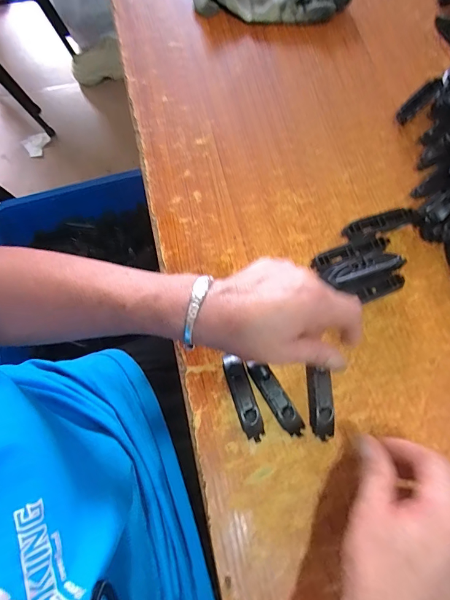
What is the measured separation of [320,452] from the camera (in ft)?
1.045

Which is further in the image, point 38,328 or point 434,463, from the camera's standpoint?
point 38,328

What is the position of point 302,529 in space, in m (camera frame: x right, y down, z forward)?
(0.063, 0.186, 0.300)

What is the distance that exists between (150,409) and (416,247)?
336 millimetres

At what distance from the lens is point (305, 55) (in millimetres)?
462

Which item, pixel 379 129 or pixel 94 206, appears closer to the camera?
pixel 379 129

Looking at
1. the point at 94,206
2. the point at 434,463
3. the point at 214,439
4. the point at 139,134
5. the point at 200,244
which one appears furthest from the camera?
the point at 94,206

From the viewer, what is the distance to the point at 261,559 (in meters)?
0.295

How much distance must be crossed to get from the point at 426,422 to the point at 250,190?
28.6 centimetres

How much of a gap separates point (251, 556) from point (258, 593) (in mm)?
25

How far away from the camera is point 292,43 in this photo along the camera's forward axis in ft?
1.537

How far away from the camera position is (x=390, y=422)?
0.327 meters

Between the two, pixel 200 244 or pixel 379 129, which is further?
pixel 379 129

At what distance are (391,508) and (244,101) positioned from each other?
43.6 centimetres

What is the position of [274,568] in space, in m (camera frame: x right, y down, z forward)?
(0.039, 0.211, 0.292)

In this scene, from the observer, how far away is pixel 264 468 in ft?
1.033

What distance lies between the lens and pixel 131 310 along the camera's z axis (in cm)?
26.2

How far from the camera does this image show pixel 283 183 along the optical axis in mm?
405

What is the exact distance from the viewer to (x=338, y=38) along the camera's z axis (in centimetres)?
47.2

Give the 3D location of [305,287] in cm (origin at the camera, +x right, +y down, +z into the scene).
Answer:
(5.8, -0.9, 26.2)

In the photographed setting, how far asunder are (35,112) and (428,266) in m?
1.154

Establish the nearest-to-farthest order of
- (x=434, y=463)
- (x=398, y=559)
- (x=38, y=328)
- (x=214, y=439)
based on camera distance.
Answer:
(x=398, y=559)
(x=434, y=463)
(x=38, y=328)
(x=214, y=439)

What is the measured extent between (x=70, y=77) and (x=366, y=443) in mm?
1441
